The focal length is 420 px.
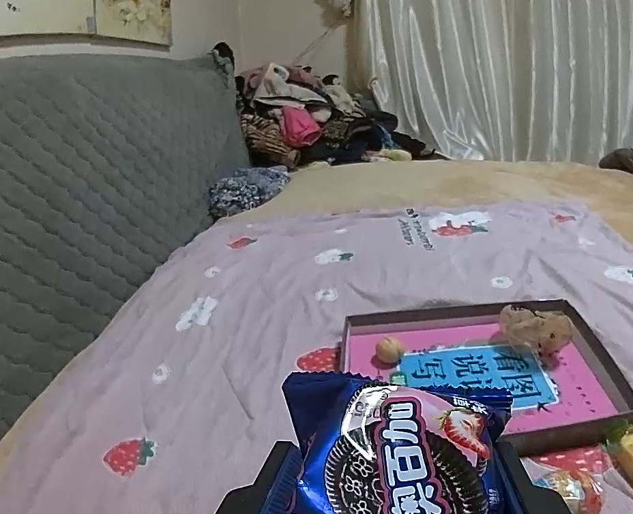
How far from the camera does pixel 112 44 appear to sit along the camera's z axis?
47.67 inches

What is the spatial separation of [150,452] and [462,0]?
9.113 ft

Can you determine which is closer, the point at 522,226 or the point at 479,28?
the point at 522,226

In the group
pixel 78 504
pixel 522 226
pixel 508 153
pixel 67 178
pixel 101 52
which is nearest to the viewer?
pixel 78 504

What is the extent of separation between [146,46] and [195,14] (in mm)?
573

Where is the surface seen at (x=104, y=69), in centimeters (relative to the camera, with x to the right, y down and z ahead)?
(-56.8, -51.1, 92.9)

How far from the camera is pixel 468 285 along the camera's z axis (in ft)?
2.007

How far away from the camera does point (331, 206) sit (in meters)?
1.172

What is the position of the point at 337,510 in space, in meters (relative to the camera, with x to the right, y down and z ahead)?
(0.003, 0.057, 0.084)

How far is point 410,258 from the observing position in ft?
2.391

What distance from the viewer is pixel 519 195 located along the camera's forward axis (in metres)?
1.100

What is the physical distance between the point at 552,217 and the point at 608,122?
7.635ft

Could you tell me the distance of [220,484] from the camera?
1.127 feet

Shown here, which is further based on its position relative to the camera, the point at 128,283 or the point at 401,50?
the point at 401,50

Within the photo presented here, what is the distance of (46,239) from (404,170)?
3.978 feet

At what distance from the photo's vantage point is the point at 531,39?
2248 mm

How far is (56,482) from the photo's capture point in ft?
1.131

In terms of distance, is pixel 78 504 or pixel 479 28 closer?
pixel 78 504

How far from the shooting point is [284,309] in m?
0.632

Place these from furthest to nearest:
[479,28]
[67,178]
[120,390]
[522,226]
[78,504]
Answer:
[479,28] → [522,226] → [67,178] → [120,390] → [78,504]

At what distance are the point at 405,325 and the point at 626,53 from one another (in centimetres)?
306.7

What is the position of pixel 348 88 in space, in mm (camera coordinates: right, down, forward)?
(167, -1101, 2594)

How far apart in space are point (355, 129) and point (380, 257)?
135.9 centimetres
